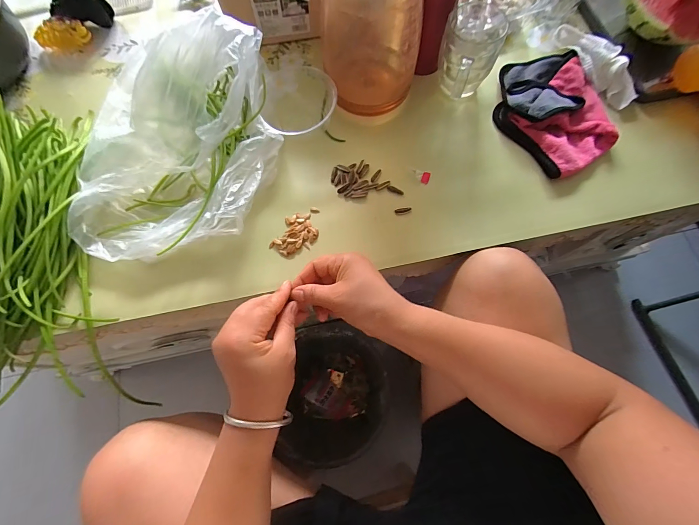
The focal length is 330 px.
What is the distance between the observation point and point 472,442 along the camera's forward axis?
455 millimetres

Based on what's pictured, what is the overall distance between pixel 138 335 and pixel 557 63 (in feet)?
2.71

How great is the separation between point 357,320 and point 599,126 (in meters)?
0.42

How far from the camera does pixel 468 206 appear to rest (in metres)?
0.43

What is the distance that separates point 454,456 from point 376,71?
54.8 cm

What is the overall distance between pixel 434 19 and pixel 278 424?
1.683 ft

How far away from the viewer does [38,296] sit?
0.38m

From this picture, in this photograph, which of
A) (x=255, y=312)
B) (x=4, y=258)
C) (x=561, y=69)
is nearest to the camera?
(x=255, y=312)

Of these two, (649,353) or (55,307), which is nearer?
(55,307)

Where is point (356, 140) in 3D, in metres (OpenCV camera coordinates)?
(0.010, -0.173, 0.470)

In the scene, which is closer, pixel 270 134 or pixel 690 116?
pixel 270 134

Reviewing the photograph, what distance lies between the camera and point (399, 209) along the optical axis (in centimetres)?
42.7

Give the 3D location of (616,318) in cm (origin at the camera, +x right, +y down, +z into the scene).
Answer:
(73.0, 15.4, 88.4)

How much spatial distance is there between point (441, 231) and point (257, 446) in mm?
310

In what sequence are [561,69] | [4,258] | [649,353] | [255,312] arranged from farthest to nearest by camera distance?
[649,353] > [561,69] > [4,258] > [255,312]

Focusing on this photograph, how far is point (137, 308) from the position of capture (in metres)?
0.39

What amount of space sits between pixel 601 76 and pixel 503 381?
477 mm

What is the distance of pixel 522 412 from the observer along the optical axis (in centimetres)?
30.1

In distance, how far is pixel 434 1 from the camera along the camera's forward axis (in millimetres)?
410

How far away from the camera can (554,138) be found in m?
0.44

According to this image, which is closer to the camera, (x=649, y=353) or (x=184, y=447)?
(x=184, y=447)

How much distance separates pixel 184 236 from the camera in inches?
15.64

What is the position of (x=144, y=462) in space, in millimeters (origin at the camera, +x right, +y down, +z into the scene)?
(-217, 212, 352)
